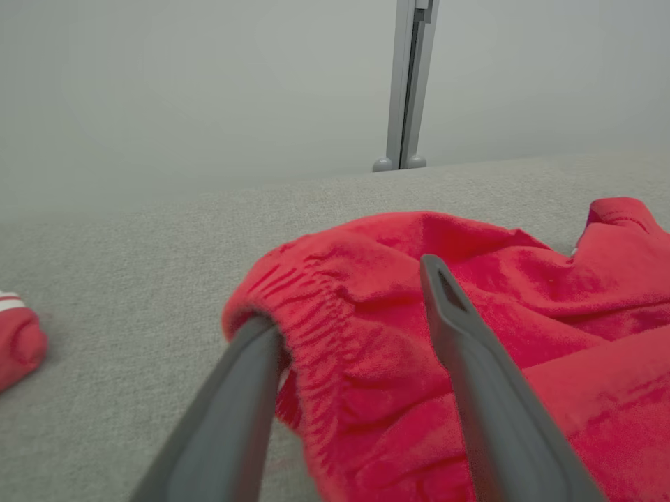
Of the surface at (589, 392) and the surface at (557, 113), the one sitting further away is the surface at (557, 113).
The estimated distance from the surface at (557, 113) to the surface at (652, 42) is 22 centimetres.
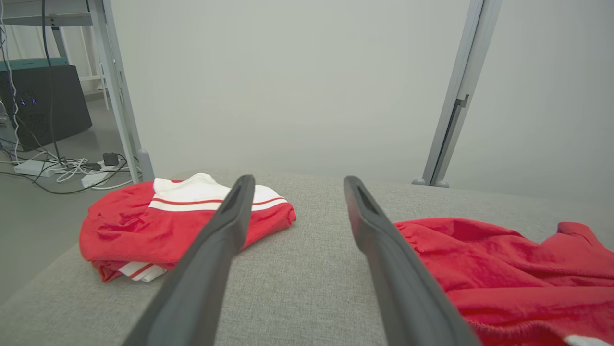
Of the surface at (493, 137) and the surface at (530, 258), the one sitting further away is the surface at (493, 137).
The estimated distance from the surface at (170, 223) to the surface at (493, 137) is 80 centimetres.
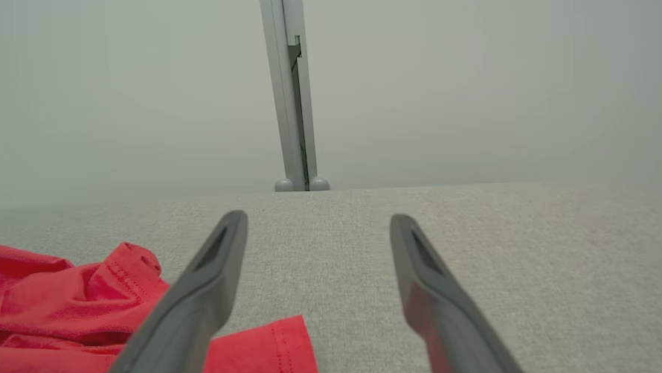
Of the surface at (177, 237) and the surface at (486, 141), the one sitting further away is the surface at (486, 141).
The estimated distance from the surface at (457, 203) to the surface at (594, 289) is 14 centimetres.
